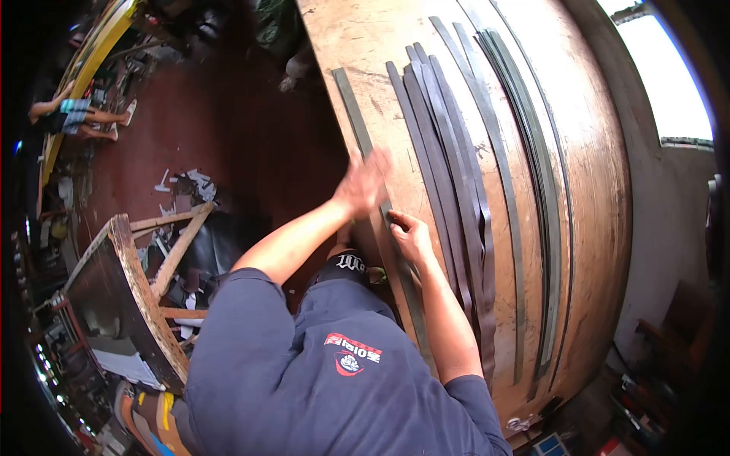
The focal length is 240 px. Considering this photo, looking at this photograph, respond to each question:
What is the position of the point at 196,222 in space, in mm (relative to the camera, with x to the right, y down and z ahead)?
(-946, -62, 1031)

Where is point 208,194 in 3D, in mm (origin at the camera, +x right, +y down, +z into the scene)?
(-1089, -268, 1309)

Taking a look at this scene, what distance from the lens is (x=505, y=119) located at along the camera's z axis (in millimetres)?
512

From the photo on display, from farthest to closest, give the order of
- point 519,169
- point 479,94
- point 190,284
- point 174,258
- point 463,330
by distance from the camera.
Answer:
1. point 190,284
2. point 174,258
3. point 519,169
4. point 479,94
5. point 463,330

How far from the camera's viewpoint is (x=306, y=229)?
1.344 feet

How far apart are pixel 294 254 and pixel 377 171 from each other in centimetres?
23.8

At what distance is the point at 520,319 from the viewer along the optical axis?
0.644m

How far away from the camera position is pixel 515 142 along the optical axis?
0.527 m

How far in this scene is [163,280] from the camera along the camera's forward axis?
695 millimetres

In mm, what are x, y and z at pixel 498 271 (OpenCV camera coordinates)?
(378, 109, 601)

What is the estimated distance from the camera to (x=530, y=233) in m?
0.586

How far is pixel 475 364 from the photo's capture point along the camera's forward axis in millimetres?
349

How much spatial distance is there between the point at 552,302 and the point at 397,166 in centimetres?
75.5

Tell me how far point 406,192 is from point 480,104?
0.323m

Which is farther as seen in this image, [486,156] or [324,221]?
[486,156]

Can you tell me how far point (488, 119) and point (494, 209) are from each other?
0.245 m

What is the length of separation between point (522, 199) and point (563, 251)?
324mm

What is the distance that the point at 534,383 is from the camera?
2.670ft

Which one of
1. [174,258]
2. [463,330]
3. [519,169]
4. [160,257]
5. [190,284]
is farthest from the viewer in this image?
[160,257]

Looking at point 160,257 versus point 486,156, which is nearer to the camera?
point 486,156

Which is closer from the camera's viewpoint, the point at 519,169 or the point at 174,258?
the point at 519,169

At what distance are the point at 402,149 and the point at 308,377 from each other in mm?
489

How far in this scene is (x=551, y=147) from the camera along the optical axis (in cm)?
54.1
